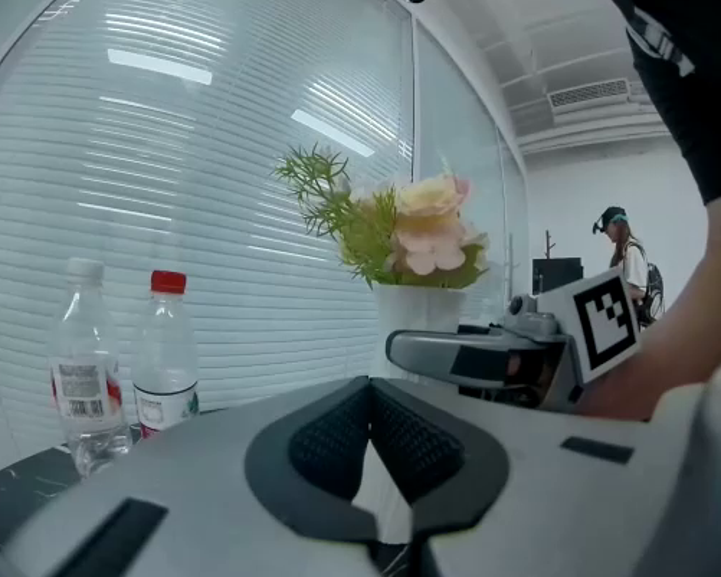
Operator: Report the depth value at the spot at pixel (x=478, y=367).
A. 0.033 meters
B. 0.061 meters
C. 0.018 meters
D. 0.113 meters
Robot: D
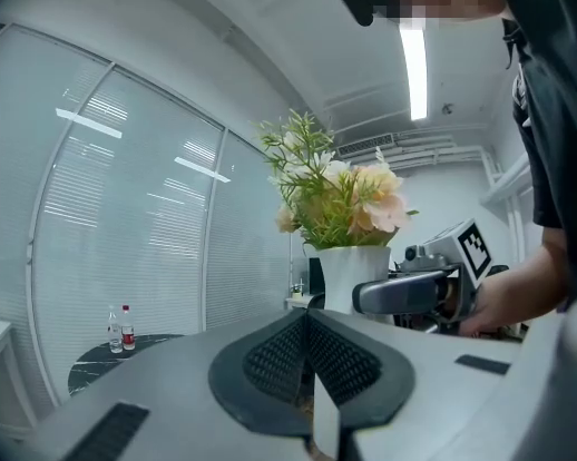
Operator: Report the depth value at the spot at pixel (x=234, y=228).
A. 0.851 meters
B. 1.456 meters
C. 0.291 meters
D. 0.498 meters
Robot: B
